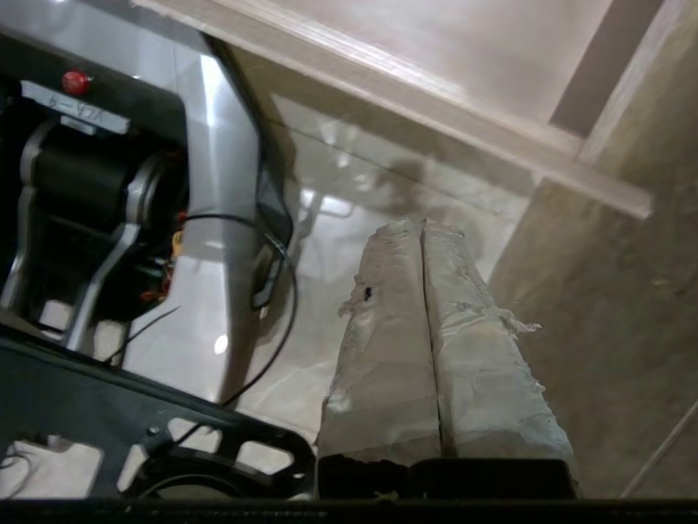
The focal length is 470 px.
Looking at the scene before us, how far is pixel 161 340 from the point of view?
0.694 m

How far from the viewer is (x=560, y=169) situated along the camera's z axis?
34.4cm

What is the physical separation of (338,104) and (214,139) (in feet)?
0.890

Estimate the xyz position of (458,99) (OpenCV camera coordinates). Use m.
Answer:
(0.094, -0.138, 0.387)

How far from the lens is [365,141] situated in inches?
31.41

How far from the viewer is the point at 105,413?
0.304 metres

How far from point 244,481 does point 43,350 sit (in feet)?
0.493

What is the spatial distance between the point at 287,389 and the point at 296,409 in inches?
2.10

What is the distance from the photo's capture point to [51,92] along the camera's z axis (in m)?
0.584

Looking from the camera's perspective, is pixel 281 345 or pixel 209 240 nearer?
pixel 209 240

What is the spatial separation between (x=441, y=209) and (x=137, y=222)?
0.495 m

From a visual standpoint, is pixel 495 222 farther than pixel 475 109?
Yes

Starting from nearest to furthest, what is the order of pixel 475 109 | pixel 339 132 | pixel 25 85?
pixel 475 109 < pixel 25 85 < pixel 339 132

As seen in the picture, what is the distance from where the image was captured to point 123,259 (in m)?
0.695

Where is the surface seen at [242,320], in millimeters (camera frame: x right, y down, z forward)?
(-153, 85, 687)

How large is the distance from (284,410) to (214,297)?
45.3 centimetres

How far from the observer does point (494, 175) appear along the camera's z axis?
781 millimetres

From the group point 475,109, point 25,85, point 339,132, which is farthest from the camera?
point 339,132

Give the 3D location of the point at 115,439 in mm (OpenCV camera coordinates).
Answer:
(-149, 114, 306)

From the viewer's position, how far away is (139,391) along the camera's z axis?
303 mm

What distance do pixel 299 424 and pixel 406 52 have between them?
0.822 m

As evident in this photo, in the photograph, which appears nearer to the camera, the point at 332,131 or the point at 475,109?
the point at 475,109

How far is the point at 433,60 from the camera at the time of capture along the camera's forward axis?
1.502 ft
